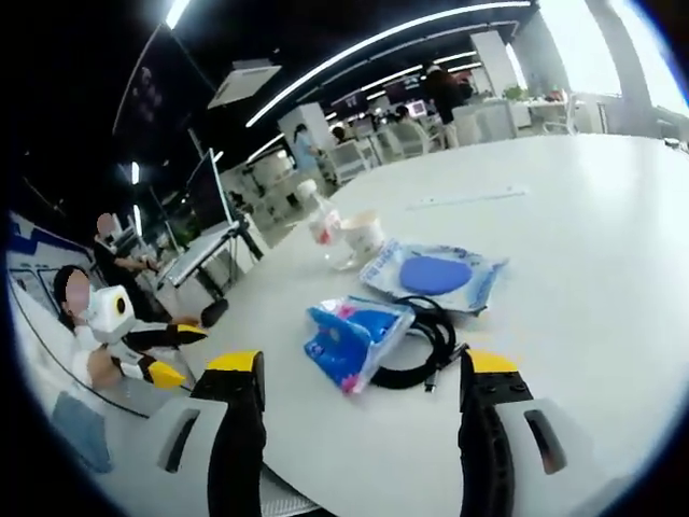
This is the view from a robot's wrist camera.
the depth at pixel (381, 186) in meters? Number only.
=> 0.817
How far is pixel (170, 162) beyond pixel (271, 369) as seen from the camera in meters? Number only.
=> 3.014
farther from camera: pixel (490, 176) than pixel (367, 57)?
=> no
Checking: how far is pixel (294, 304) from my camera right now in meters? Number only.
=> 0.407
i need the depth for pixel (221, 148)
I need it in meters. Number only.
=> 4.102
Taking depth into account, what's the distance between pixel (490, 176) and pixel (381, 186) in meters? Number only.
=> 0.402
